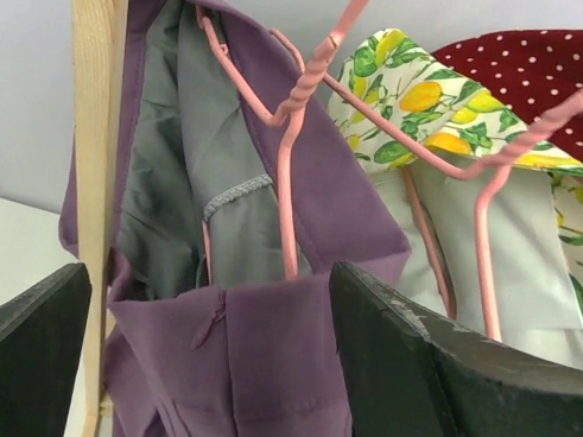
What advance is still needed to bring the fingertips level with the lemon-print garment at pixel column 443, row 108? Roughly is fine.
13 cm

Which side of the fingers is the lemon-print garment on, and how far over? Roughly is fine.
right: 12 cm

